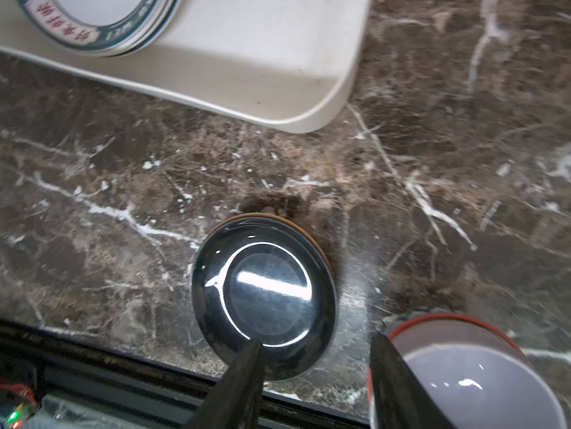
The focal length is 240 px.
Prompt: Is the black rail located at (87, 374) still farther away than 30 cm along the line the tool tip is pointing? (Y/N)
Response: N

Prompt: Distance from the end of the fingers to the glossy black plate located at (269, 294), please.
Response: 15.4 cm

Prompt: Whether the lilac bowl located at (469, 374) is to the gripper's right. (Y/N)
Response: Y

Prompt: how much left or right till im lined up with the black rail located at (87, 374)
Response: 29.8 cm left

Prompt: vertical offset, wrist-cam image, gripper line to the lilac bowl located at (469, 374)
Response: 6.1 cm down

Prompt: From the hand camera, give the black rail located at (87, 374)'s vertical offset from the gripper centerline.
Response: 22.8 cm down

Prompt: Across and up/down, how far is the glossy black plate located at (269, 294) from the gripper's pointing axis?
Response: 4.7 cm left / 8.8 cm down

